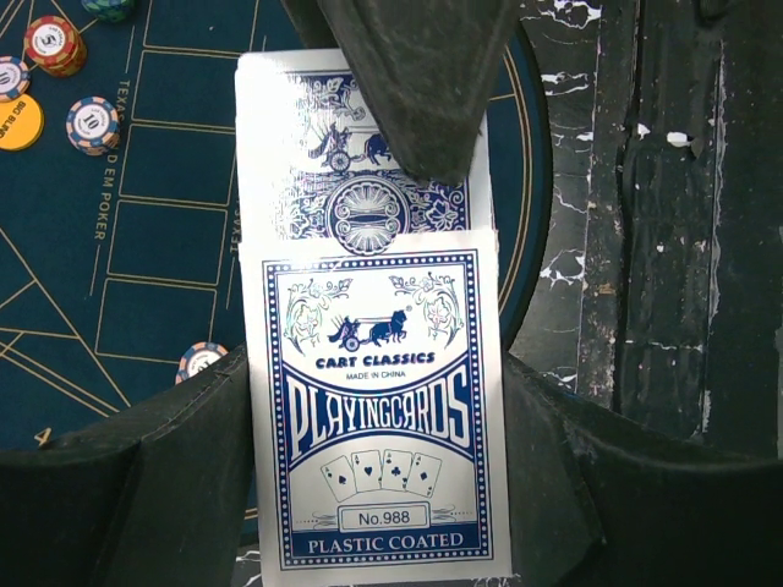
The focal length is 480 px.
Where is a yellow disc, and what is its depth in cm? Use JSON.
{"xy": [20, 115], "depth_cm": 38.1}
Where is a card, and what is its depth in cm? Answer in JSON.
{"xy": [365, 461], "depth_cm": 11.9}
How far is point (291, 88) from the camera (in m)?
0.12
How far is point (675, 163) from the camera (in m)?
0.38
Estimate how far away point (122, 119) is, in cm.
38.2
